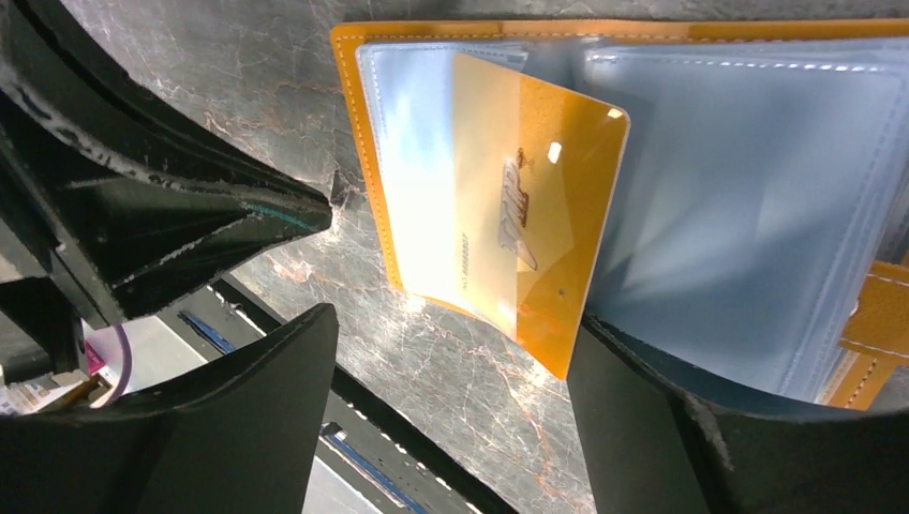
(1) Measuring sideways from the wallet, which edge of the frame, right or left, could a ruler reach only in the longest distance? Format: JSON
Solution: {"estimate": "left"}
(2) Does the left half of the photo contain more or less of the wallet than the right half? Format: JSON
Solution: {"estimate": "less"}
